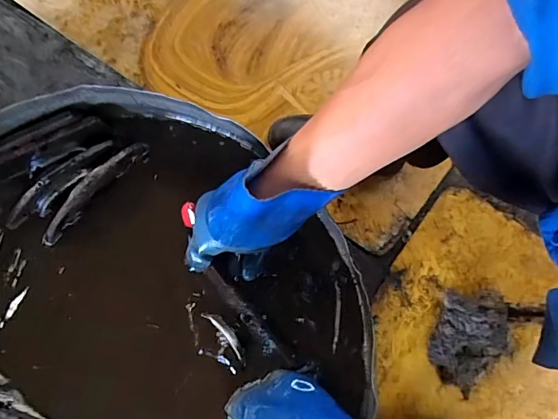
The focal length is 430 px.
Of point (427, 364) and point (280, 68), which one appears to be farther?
point (280, 68)

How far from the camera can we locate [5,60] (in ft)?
3.002

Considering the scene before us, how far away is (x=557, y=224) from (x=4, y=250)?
2.081 feet

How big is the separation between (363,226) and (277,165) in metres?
0.528

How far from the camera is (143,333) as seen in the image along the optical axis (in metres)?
0.494

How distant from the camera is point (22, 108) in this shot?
47.9 centimetres

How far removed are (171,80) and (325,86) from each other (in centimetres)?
34.1

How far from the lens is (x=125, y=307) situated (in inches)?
19.69

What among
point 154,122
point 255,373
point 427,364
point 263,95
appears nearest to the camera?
point 255,373

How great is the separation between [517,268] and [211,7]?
0.885m

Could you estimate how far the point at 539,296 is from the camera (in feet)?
2.682

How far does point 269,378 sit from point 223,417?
7.2 centimetres

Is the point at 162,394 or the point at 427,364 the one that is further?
the point at 427,364

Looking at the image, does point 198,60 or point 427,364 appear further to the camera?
point 198,60

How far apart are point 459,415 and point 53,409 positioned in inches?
27.08

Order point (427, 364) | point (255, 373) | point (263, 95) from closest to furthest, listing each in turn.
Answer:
point (255, 373) < point (427, 364) < point (263, 95)

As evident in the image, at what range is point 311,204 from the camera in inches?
15.13

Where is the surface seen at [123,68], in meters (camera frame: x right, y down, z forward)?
(-0.348, -0.315, 0.954)

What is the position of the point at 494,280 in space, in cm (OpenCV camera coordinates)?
(42.4, 14.0, 83.8)

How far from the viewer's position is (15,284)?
49.5 cm

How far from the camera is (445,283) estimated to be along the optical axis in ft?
2.749

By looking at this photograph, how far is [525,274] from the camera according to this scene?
0.835 meters

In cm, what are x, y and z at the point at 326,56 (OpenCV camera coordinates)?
(10.9, -35.2, 97.7)
